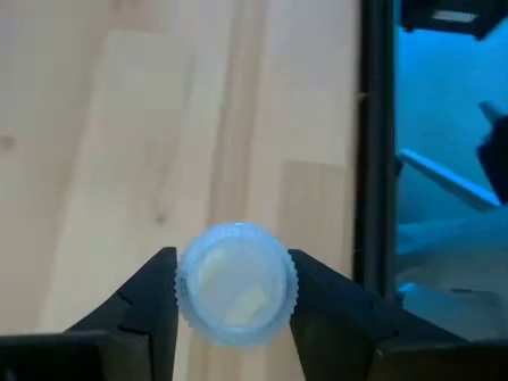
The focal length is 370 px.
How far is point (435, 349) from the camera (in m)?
0.047
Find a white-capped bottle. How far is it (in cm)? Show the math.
Position in the image: (236, 283)
Opposite edges: (236, 223), (236, 345)
Size in the image = 345 - 223 = 122 px
Real size ≈ 3.2 cm
Depth = focal length · real size / size in the image = 370 · 3.2 / 122 = 9.7 cm
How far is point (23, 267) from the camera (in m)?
0.237
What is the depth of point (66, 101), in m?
0.269
